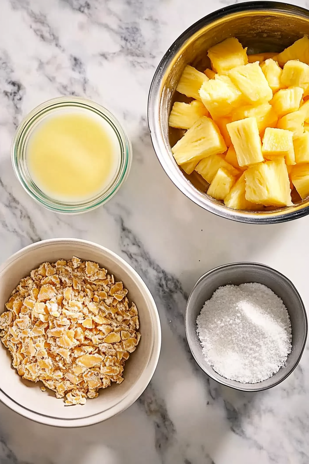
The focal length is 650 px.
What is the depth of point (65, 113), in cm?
54.5
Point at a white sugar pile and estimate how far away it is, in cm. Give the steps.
Location: (244, 332)
Edge pixels: (229, 284), (260, 380)
Size in pixels = √((260 - 229)² + (380 - 284)²) = 101 px
Real size ≈ 8.3 cm
Distance from the camera = focal length × real size / size in pixels = 650 × 8.3 / 101 = 53.4 cm
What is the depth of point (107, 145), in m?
0.540
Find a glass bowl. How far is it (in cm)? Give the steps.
Location: (25, 139)
Edge pixels: (17, 127), (122, 183)
Size in pixels = √((122 - 17)² + (183 - 127)²) = 119 px
Real size ≈ 9.8 cm
Distance from the camera = focal length × real size / size in pixels = 650 × 9.8 / 119 = 53.5 cm
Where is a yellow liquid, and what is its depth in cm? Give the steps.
Location: (72, 156)
Edge pixels: (30, 175), (115, 135)
Size in pixels = √((115 - 30)² + (175 - 135)²) = 94 px
Real size ≈ 7.8 cm
Distance from the camera = focal length × real size / size in pixels = 650 × 7.8 / 94 = 53.9 cm
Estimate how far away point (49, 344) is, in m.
0.519
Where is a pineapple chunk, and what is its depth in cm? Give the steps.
Location: (199, 142)
Edge pixels: (175, 157), (218, 129)
Size in pixels = √((218 - 175)² + (157 - 129)²) = 51 px
Real size ≈ 3.9 cm
Distance from the camera = focal length × real size / size in pixels = 650 × 3.9 / 51 = 49.7 cm
